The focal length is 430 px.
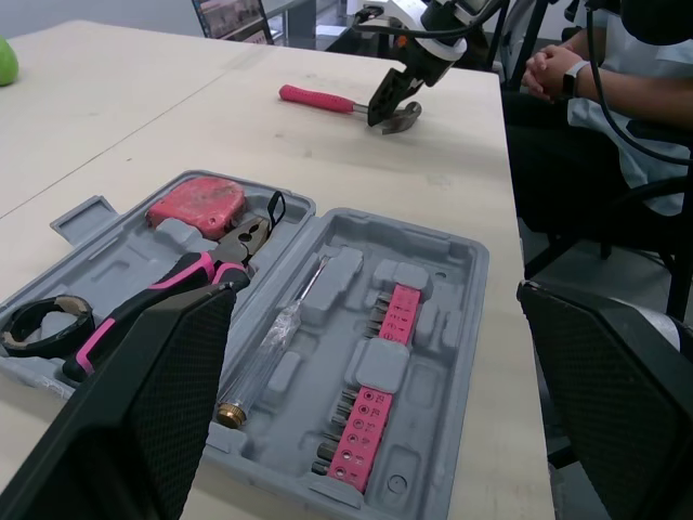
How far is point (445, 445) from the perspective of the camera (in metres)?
0.183

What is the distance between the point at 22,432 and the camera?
0.195 metres

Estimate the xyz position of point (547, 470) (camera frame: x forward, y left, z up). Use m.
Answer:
(0.195, -0.093, -0.097)

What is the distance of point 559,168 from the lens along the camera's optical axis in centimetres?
87.4

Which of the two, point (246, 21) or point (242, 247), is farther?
point (246, 21)

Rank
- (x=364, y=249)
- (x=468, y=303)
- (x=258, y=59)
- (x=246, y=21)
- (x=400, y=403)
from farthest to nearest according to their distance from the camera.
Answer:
(x=246, y=21) → (x=258, y=59) → (x=364, y=249) → (x=468, y=303) → (x=400, y=403)

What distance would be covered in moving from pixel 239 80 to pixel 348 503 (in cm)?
57.6

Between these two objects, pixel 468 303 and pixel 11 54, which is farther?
pixel 11 54

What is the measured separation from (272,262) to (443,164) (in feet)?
0.783

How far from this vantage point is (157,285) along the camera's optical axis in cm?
24.1

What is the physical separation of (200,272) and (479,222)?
0.223m

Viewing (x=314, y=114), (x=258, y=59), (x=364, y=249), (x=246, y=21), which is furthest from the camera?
(x=246, y=21)

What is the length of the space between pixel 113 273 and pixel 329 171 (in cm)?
21.4

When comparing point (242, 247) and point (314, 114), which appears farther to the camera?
point (314, 114)

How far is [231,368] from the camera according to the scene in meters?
0.207

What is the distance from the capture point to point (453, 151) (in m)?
0.456

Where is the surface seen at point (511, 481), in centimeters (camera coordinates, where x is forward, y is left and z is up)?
(19.0, -7.4, -9.9)

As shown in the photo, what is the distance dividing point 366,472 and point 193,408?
12.0 cm

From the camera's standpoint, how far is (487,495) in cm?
18.5

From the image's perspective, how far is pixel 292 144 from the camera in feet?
1.459

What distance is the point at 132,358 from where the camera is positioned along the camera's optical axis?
2.47 inches

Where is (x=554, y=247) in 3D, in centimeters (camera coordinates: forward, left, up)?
(92.8, -45.8, 3.5)

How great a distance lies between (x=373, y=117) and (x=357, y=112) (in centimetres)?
5.1
